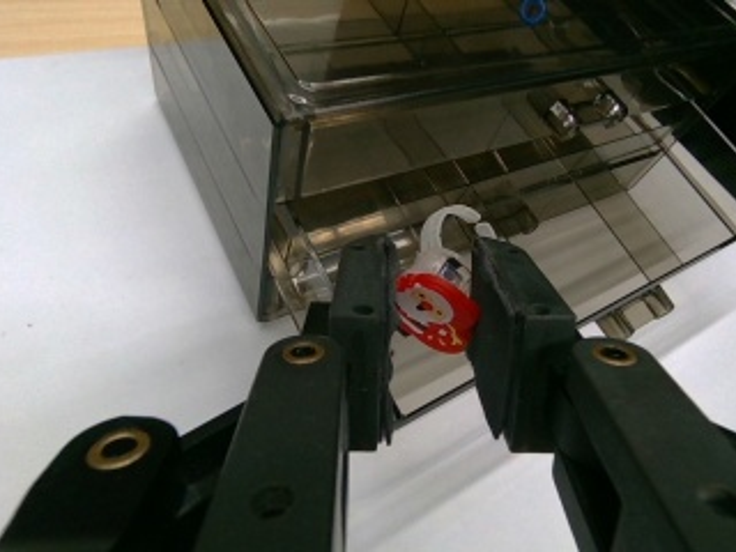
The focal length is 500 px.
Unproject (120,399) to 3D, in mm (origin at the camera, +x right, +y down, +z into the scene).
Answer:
(-84, 42, 174)

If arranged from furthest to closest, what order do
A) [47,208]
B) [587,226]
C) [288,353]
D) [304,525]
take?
1. [587,226]
2. [47,208]
3. [288,353]
4. [304,525]

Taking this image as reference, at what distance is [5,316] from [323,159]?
0.436ft

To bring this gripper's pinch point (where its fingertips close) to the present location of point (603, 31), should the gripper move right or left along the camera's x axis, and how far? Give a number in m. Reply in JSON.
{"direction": "right", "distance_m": 0.070}

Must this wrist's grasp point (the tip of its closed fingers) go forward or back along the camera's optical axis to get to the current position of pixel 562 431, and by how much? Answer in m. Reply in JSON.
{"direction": "back", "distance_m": 0.033}

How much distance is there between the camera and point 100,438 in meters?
0.062

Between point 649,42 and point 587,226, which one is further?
point 587,226

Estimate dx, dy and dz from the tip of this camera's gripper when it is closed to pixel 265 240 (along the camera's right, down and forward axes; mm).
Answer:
(-46, -13, 39)

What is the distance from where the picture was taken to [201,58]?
152mm

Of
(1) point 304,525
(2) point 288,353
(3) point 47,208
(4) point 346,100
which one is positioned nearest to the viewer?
(1) point 304,525

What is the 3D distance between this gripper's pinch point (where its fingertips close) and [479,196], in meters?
0.102

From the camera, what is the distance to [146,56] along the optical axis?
0.862ft

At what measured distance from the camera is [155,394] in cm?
17.7

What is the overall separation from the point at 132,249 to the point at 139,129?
6.7 cm

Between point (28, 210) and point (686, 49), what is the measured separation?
26.3 centimetres

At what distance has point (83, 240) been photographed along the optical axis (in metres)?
0.202

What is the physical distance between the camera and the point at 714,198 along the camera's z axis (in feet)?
0.966

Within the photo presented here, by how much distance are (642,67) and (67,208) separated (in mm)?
228

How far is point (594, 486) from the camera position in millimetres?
69

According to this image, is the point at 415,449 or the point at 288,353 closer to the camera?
the point at 288,353

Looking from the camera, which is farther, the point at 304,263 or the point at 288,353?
the point at 304,263

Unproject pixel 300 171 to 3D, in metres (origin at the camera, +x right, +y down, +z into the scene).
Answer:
(-0.017, -0.027, 0.131)

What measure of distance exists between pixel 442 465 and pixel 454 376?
1.41 inches

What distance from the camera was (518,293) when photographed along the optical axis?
0.280ft

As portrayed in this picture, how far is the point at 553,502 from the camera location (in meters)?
0.185

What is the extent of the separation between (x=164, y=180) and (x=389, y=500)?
163mm

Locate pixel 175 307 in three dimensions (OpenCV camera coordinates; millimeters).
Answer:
(-73, 12, 195)
